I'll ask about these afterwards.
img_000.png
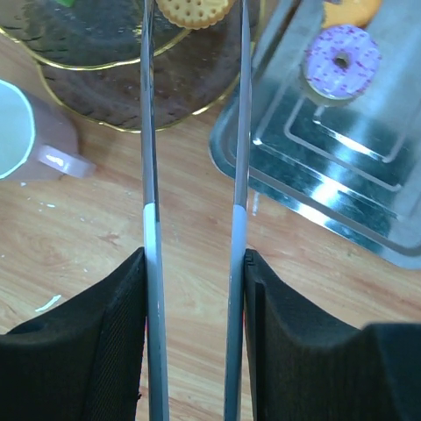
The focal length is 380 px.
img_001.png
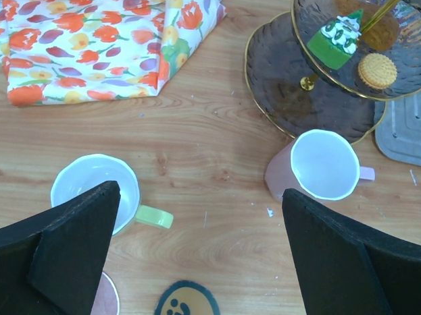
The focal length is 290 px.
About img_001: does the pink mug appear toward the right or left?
right
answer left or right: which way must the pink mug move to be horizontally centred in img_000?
right
